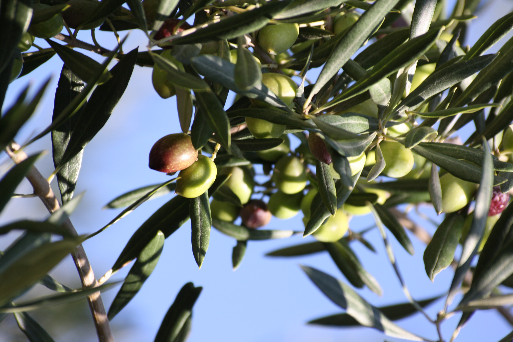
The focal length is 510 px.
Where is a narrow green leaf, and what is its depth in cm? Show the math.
Location: (476, 222)
Opposite edges: (448, 302), (487, 142)
Size in the image = √((487 - 448)² + (302 - 142)²) = 165 px
Physical size ≈ 7.2 cm
Distance from the camera = focal length × physical size / size in the image = 510 × 7.2 / 165 = 22.3 cm
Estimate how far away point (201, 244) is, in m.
0.225
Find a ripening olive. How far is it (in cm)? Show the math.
Location: (172, 153)
Opposite edges: (149, 162), (193, 145)
Size in the image = √((193 - 149)² + (162 - 145)²) = 47 px
Physical size ≈ 1.9 cm
Distance from the camera = focal length × physical size / size in the image = 510 × 1.9 / 47 = 20.6 cm
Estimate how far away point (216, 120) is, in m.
0.185
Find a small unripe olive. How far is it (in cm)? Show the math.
Location: (162, 78)
Opposite edges: (161, 97), (168, 49)
Size in the image = √((168 - 161)² + (97 - 49)²) = 49 px
Physical size ≈ 2.0 cm
Distance from the camera = focal length × physical size / size in the image = 510 × 2.0 / 49 = 20.8 cm
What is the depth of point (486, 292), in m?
0.245
